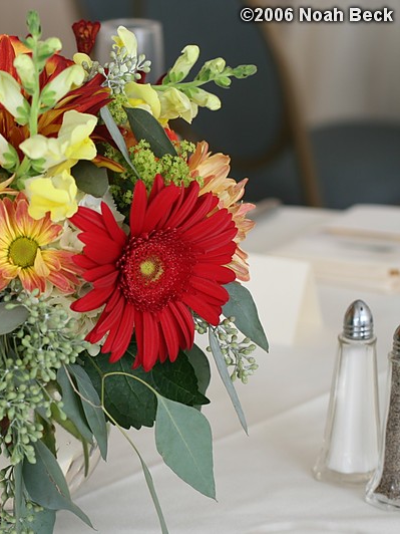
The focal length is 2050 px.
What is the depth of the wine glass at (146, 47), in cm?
153.5
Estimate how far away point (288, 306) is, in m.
1.343
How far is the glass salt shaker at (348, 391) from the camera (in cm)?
113.4
